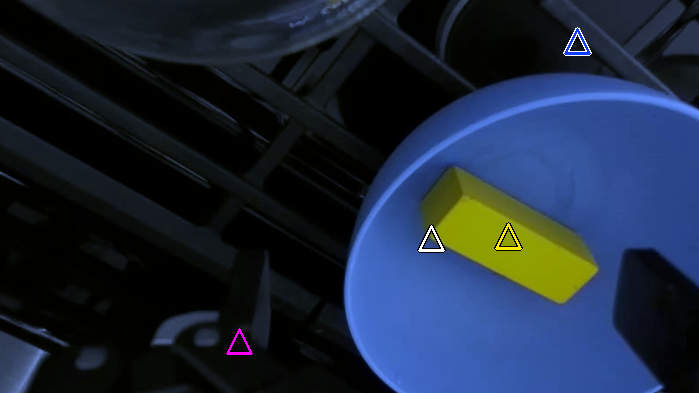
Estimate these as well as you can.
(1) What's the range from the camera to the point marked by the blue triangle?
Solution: In this image, the depth of the point marked by the blue triangle is roughly 279 mm.
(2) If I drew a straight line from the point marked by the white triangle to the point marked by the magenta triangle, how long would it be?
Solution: As the crow flies, the point marked by the white triangle to the point marked by the magenta triangle is 194 mm.
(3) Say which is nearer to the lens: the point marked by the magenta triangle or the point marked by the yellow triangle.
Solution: When the point marked by the magenta triangle and the point marked by the yellow triangle are compared by distance to the camera, the closer is the point marked by the magenta triangle.
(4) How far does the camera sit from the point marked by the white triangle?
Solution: From the look of it, the point marked by the white triangle is 299 mm from the camera.
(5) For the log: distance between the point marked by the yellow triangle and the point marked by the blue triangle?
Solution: In the real scene, the point marked by the yellow triangle and the point marked by the blue triangle are separated by 89 mm, point to point.
